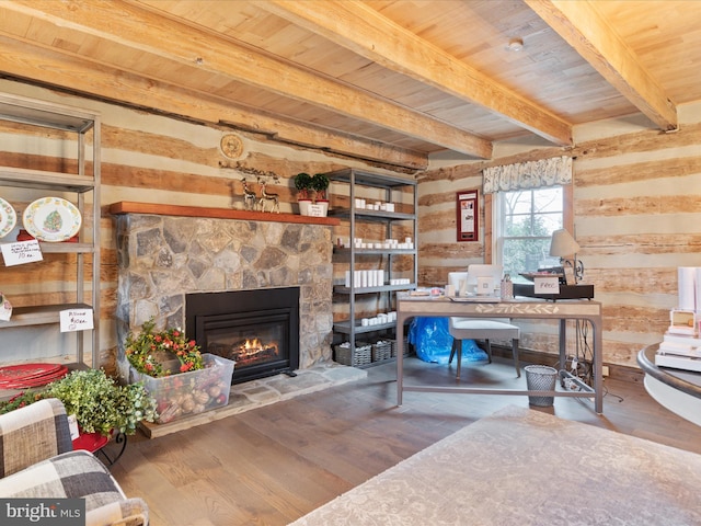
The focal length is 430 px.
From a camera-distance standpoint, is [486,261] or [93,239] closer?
[93,239]

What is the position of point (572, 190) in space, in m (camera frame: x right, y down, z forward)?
(2.28, -0.75, 4.38)

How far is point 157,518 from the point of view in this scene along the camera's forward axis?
198cm

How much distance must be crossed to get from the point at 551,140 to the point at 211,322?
3659 millimetres

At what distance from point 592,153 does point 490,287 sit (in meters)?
1.99

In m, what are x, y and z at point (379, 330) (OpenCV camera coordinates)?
(0.36, 0.83, 5.25)

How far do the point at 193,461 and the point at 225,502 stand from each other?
0.50m

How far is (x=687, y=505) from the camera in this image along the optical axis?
80.5 inches

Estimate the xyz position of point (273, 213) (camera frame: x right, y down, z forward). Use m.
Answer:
(-0.72, -0.47, 4.00)

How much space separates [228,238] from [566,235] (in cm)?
297

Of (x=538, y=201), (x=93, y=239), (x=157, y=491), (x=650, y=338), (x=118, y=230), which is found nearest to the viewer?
(x=157, y=491)

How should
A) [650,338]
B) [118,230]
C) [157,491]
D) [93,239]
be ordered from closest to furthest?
[157,491] < [93,239] < [118,230] < [650,338]

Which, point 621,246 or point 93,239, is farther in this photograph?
point 621,246

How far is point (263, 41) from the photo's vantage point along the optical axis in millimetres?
2646

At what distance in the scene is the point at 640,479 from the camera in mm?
2271

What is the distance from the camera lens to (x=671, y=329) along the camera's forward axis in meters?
1.49

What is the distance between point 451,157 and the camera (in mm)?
5379

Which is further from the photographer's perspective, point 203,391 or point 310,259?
point 310,259

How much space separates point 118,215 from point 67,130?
0.68 meters

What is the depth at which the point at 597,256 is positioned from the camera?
13.9ft

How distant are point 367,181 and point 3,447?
428 centimetres

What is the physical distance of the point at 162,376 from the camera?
9.91ft

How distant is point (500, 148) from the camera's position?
194 inches
